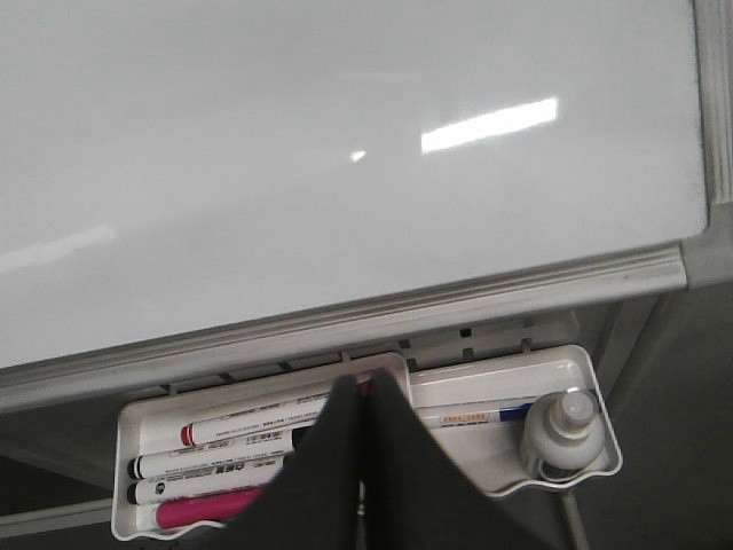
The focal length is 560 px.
Query: How far apart are the fingertips and the white marker tray located at (485, 449)?
(A) 14.1cm
(B) 27.2cm
Result: (B)
